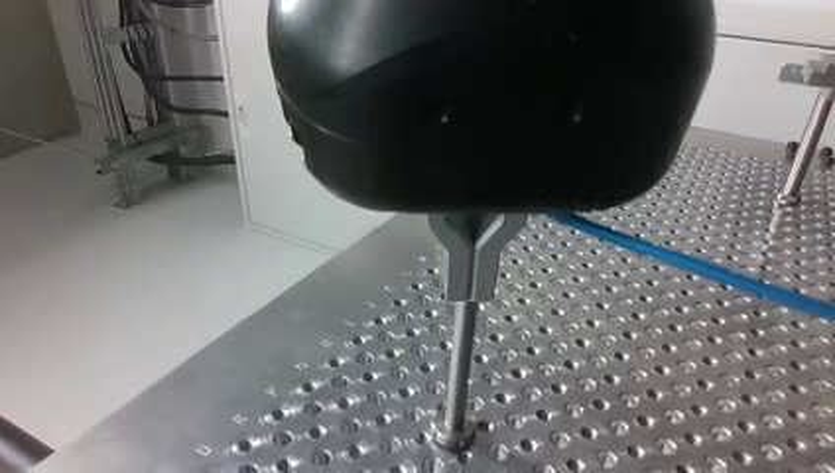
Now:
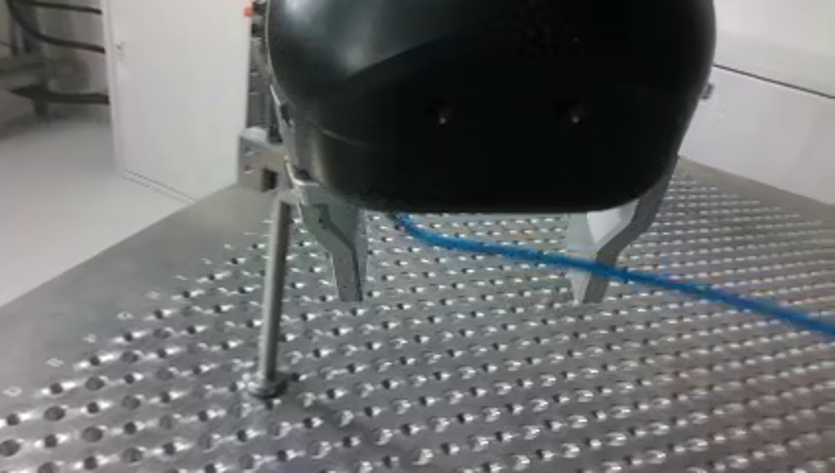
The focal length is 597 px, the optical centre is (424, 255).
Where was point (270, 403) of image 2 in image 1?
[462, 456]
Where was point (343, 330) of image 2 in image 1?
[523, 371]
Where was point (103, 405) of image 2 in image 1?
[292, 462]
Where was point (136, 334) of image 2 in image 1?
[315, 384]
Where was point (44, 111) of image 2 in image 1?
[177, 175]
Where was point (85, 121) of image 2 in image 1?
[213, 180]
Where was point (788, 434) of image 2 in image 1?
out of view
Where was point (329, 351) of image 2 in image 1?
[513, 396]
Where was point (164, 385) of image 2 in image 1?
[350, 438]
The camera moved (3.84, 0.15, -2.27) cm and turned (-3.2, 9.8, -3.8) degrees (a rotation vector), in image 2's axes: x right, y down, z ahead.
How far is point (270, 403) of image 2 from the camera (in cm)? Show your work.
Match in image 1: (462, 456)
Lens distortion: small
Without the rotation = (462, 456) rotated by (3.2, -9.8, 3.8) degrees = (348, 419)
Disparity in x = 348 - 270 = 78 px
Pixels from centre = 348 - 424 = -76 px
Depth = (focal length * move right - pixels from centre * move ahead) / disparity = (597 * 3.84 - (-76) * (-2.27)) / 78 = (2292.48 - 172.52) / 78 = 2119.96 / 78 = 27.2 cm
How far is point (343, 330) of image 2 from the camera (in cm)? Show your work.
Match in image 1: (523, 371)
Lens distortion: small
Without the rotation = (523, 371) rotated by (3.2, -9.8, 3.8) degrees = (413, 338)
Disparity in x = 413 - 343 = 70 px
Pixels from centre = 413 - 424 = -11 px
Depth = (focal length * move right - pixels from centre * move ahead) / disparity = (597 * 3.84 - (-11) * (-2.27)) / 70 = (2292.48 - 24.97) / 70 = 2267.51 / 70 = 32.4 cm
